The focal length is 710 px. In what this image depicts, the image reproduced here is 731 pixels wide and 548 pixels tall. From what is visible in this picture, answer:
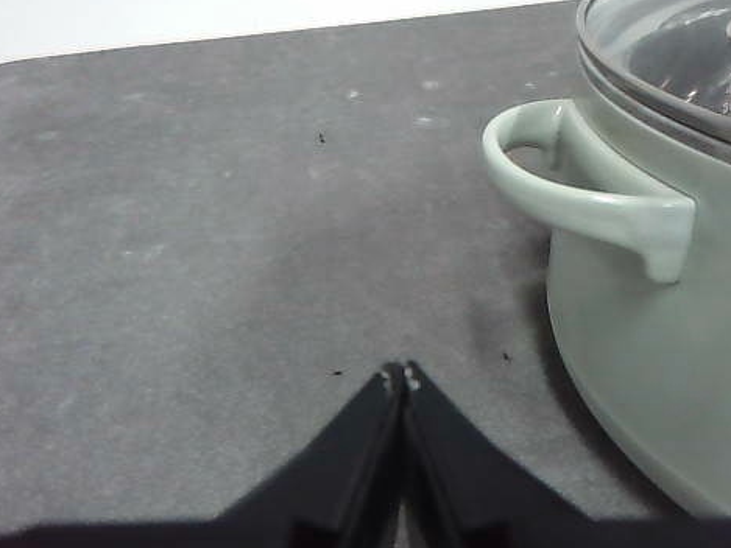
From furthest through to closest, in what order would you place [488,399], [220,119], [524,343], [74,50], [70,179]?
[74,50] → [220,119] → [70,179] → [524,343] → [488,399]

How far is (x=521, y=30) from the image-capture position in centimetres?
66.3

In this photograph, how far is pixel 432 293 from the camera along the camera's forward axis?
35.0 centimetres

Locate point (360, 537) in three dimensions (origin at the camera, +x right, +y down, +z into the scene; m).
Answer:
(0.000, 0.032, 0.088)

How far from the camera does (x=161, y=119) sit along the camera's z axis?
0.570 meters

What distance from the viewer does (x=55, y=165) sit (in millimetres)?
518

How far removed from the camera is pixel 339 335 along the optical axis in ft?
1.091

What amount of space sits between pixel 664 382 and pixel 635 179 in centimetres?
6.1

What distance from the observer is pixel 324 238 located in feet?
1.314

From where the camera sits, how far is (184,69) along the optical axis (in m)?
0.668

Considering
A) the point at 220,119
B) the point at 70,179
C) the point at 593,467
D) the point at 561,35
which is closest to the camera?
the point at 593,467

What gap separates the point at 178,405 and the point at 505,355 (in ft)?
0.465

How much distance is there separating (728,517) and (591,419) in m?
0.079

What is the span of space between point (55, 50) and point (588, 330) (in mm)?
687

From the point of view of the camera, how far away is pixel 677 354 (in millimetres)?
194

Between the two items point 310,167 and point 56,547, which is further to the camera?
point 310,167

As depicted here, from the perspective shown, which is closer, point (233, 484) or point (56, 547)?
point (56, 547)

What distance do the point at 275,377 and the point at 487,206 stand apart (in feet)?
0.556

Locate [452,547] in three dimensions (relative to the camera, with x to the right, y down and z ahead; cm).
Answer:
(1.0, 3.0, 7.9)

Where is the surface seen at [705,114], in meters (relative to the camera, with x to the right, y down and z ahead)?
(0.080, -0.038, 0.163)

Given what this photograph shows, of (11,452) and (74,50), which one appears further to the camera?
(74,50)

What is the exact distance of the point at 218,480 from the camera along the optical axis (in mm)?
273

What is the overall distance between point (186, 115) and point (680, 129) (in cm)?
46.6
